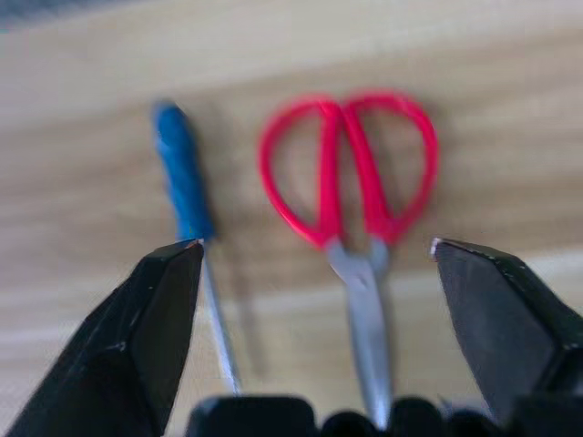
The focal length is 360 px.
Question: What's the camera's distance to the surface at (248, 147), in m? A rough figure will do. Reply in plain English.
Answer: The surface at (248, 147) appears at a camera distance of 0.18 m.

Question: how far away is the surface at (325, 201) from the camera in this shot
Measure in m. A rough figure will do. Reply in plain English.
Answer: The distance from the camera to the surface at (325, 201) is 0.16 m.

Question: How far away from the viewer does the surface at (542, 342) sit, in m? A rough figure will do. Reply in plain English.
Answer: The camera sees the surface at (542, 342) at a depth of 0.06 m.

